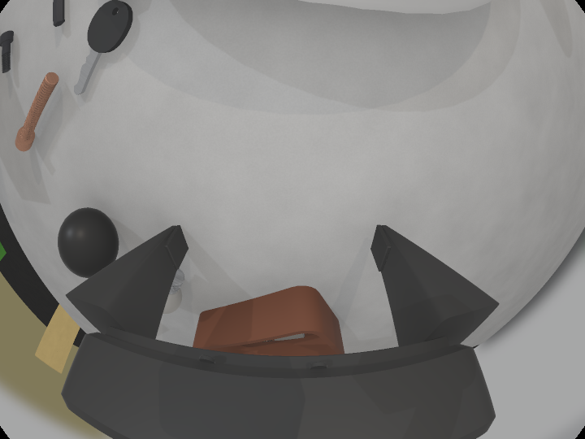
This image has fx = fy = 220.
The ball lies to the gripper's left.
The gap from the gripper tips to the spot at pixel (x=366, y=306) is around 10.9 centimetres.
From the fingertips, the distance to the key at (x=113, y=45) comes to 13.0 centimetres.
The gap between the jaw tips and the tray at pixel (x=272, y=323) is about 5.9 centimetres.
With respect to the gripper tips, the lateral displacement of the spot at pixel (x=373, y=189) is 5.0 centimetres to the right.
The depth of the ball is 8.1 centimetres.
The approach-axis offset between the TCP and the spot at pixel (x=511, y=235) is 1.3 centimetres.
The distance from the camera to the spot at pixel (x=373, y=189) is 10.8 centimetres.
